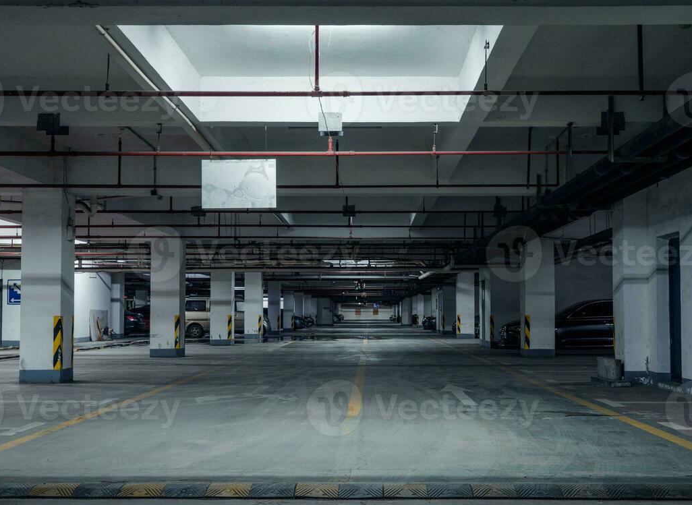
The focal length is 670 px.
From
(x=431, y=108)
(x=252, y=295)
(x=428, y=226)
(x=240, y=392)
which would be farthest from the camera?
(x=252, y=295)

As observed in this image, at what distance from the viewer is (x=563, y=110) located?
350 inches

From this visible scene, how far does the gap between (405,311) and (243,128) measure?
2523 inches

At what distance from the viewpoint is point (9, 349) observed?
76.3 feet

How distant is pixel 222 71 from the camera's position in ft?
27.9

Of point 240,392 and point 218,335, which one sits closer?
point 240,392

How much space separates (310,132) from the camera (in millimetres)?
11319

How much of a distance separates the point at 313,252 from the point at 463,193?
39.9ft

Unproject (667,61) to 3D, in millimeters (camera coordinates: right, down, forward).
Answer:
(3887, -2305, 8215)

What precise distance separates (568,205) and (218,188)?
5851 mm

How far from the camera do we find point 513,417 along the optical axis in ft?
26.4

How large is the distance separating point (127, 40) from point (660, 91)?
5.94m

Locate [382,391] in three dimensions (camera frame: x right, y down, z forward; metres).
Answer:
(0.59, 2.23, 10.65)

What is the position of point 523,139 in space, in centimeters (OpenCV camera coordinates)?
(302, -192, 1151)

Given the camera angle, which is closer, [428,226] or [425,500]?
[425,500]

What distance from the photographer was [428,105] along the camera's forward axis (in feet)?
29.7

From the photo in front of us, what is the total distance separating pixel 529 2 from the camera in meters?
4.86

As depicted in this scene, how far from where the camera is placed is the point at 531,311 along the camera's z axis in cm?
1892

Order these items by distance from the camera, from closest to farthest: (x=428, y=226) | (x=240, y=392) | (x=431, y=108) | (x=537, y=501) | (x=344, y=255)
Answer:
(x=537, y=501), (x=431, y=108), (x=240, y=392), (x=428, y=226), (x=344, y=255)

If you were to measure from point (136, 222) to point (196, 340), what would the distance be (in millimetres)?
14219

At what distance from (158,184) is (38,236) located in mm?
2618

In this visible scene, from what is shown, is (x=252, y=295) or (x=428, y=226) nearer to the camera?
(x=428, y=226)

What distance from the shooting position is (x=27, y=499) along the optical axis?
462 centimetres
